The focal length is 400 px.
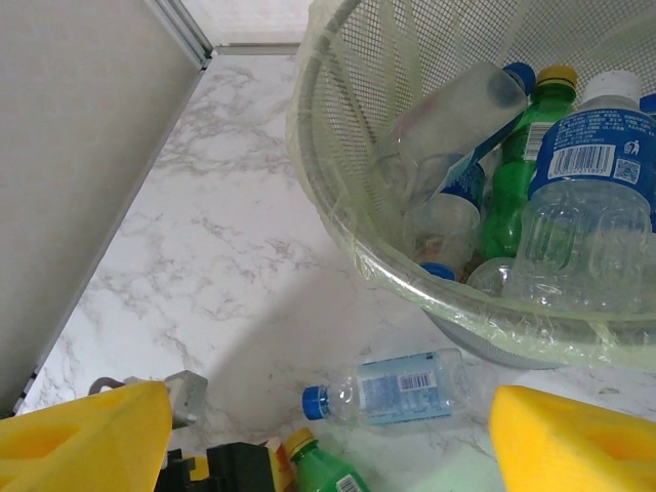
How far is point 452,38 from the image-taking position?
0.295 meters

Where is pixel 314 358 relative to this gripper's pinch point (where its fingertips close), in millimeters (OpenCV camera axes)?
(-16, 88, 365)

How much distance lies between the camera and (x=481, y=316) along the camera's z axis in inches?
5.81

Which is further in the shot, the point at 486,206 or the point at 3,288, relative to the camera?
the point at 3,288

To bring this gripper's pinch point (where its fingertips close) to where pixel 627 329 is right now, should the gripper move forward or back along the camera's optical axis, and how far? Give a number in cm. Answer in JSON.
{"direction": "forward", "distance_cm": 3.6}

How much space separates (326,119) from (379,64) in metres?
0.074

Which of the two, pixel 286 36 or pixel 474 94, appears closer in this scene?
pixel 474 94

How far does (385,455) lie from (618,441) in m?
0.366

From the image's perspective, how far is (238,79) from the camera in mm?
706

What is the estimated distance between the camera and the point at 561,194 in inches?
8.57

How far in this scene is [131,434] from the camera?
0.077 m

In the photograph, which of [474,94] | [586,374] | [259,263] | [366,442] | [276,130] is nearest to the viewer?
[474,94]

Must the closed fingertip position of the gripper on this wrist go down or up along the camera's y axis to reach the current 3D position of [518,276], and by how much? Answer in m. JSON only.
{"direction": "up", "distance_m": 0.021}

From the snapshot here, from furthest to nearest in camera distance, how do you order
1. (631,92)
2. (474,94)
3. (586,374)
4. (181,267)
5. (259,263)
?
(181,267) → (259,263) → (586,374) → (474,94) → (631,92)

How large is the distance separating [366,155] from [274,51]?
51.9 centimetres

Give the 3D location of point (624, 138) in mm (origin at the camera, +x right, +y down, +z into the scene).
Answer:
(155, -58, 209)

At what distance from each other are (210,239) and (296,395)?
259 millimetres

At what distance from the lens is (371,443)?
1.322ft

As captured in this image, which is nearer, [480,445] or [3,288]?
[480,445]

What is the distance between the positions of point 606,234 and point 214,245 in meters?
0.478

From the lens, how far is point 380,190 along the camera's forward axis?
0.997 feet

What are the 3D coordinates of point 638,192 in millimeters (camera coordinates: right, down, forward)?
(158, -29, 204)

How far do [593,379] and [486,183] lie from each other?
20.8 centimetres

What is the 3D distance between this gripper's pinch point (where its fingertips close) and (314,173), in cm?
13.0

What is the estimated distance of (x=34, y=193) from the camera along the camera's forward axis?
1.977 feet

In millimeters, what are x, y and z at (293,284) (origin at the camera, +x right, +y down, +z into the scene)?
(-43, 44, 505)

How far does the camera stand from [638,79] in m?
0.242
